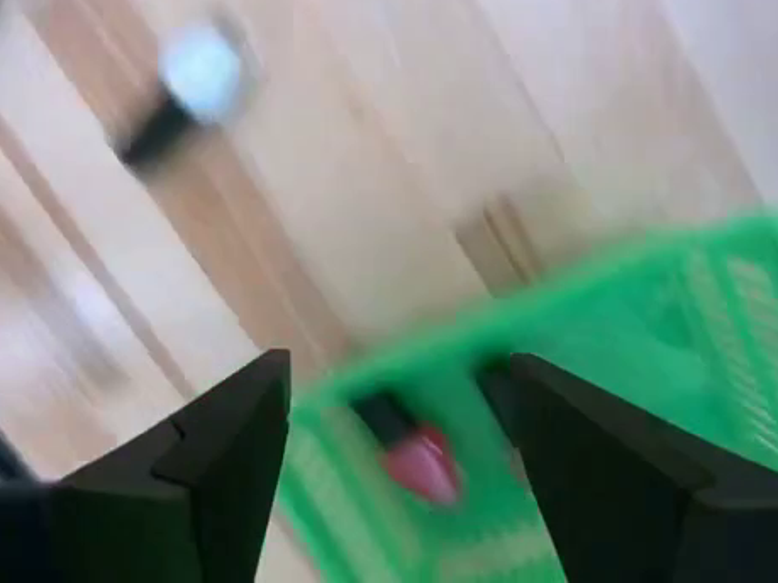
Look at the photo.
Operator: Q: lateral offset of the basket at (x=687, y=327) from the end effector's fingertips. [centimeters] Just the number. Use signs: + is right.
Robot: 10.6
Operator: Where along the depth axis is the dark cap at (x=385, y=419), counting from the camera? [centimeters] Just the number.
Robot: 21.0
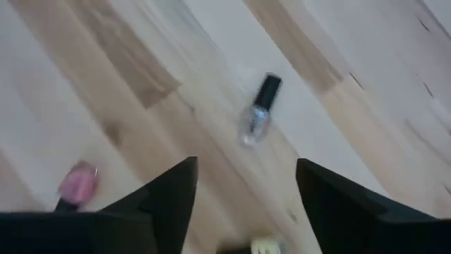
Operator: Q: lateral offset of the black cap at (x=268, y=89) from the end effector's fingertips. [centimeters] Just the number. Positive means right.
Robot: 2.7
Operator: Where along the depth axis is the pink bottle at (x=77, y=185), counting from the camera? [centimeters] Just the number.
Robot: 19.7
